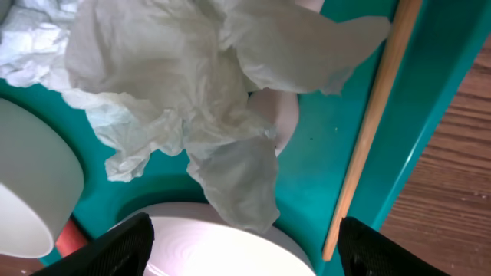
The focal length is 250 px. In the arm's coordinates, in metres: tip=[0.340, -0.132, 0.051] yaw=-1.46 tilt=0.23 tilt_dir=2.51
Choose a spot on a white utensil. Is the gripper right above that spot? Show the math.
White utensil: pixel (283, 122)
Where the gripper would land: (247, 206)
Error right in the picture: about 0.010 m
Error up in the picture: about 0.022 m
Picture right, in the arm's axes = (cos(yaw), sin(yaw)) = (cos(-1.46), sin(-1.46)) = (0.111, -0.994)
Picture up, in the arm's axes = (-sin(yaw), cos(yaw)) = (0.994, 0.111)
Move = error right * picture right + error up * picture up = 0.010 * (0.111, -0.994) + 0.022 * (0.994, 0.111) = (0.023, -0.007) m
Goal = tip + move = (0.340, -0.132) + (0.023, -0.007) = (0.363, -0.139) m
Distance to move = sqrt(0.023^2 + (-0.007)^2) = 0.024 m
Lined up (within 0.02 m)? 0.024 >= 0.02, so no
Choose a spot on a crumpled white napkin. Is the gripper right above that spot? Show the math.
Crumpled white napkin: pixel (192, 100)
Where the gripper would land: (247, 206)
Error right in the picture: about -0.023 m
Error up in the picture: about 0.042 m
Picture right, in the arm's axes = (cos(yaw), sin(yaw)) = (cos(-1.46), sin(-1.46)) = (0.111, -0.994)
Picture up, in the arm's axes = (-sin(yaw), cos(yaw)) = (0.994, 0.111)
Move = error right * picture right + error up * picture up = -0.023 * (0.111, -0.994) + 0.042 * (0.994, 0.111) = (0.039, 0.028) m
Goal = tip + move = (0.340, -0.132) + (0.039, 0.028) = (0.379, -0.104) m
Distance to move = sqrt(0.039^2 + 0.028^2) = 0.048 m
Lined up (within 0.02 m)? 0.048 >= 0.02, so no
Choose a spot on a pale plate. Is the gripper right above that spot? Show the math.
Pale plate: pixel (222, 245)
Where the gripper would land: (247, 206)
Error right in the picture: about -0.027 m
Error up in the picture: about -0.112 m
Picture right, in the arm's axes = (cos(yaw), sin(yaw)) = (cos(-1.46), sin(-1.46)) = (0.111, -0.994)
Picture up, in the arm's axes = (-sin(yaw), cos(yaw)) = (0.994, 0.111)
Move = error right * picture right + error up * picture up = -0.027 * (0.111, -0.994) + (-0.112) * (0.994, 0.111) = (-0.114, 0.014) m
Goal = tip + move = (0.340, -0.132) + (-0.114, 0.014) = (0.226, -0.118) m
Distance to move = sqrt((-0.114)^2 + 0.014^2) = 0.115 m
Lined up (within 0.02 m)? 0.115 >= 0.02, so no
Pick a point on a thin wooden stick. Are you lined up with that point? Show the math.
Thin wooden stick: pixel (371, 131)
Where the gripper would land: (247, 206)
Error right in the picture: about 0.053 m
Error up in the picture: about 0.017 m
Picture right, in the arm's axes = (cos(yaw), sin(yaw)) = (cos(-1.46), sin(-1.46)) = (0.111, -0.994)
Picture up, in the arm's axes = (-sin(yaw), cos(yaw)) = (0.994, 0.111)
Move = error right * picture right + error up * picture up = 0.053 * (0.111, -0.994) + 0.017 * (0.994, 0.111) = (0.023, -0.051) m
Goal = tip + move = (0.340, -0.132) + (0.023, -0.051) = (0.363, -0.183) m
Distance to move = sqrt(0.023^2 + (-0.051)^2) = 0.056 m
Lined up (within 0.02 m)? 0.056 >= 0.02, so no
